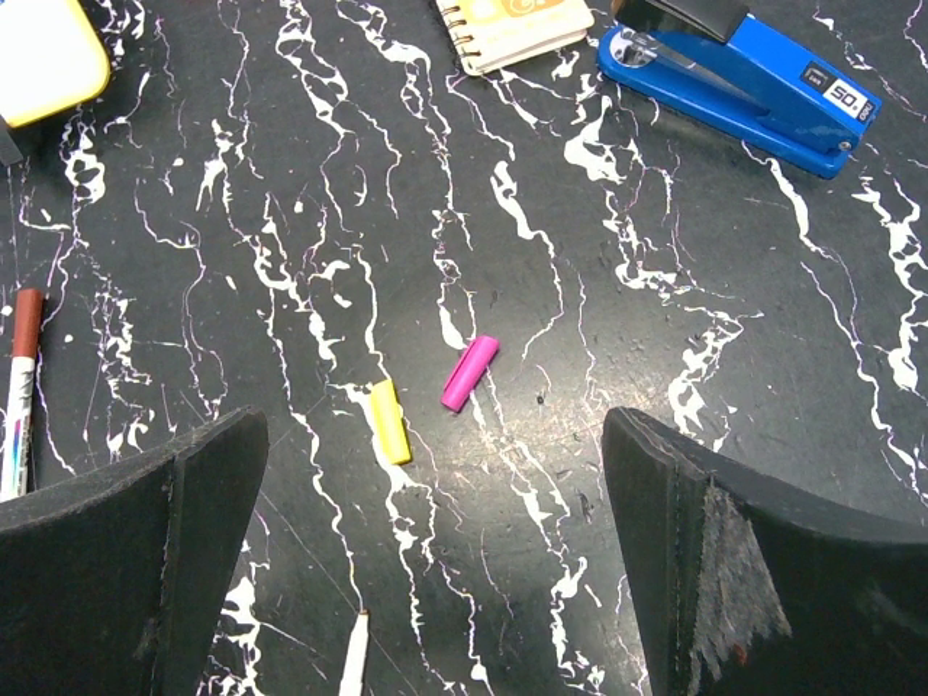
quick one: in the image, would the magenta cap at 485,347 go down or up to get to the orange spiral notebook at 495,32?
=> up
Looking at this image, is the orange spiral notebook placed to the right or the left of the blue stapler?
=> left
Name the horizontal side of the magenta cap at 485,347, as seen in the picture, where the gripper is.
=> left
To get to the blue stapler in this view, which way must the yellow cap at 387,419 slide, left or right?
=> right
Moving forward 8 in, would the gripper's fingertips go farther than the magenta cap at 485,347? (Y/N)
=> Y
quick one: in the image, would the yellow cap at 387,419 go down or up to get to the blue stapler?
=> up
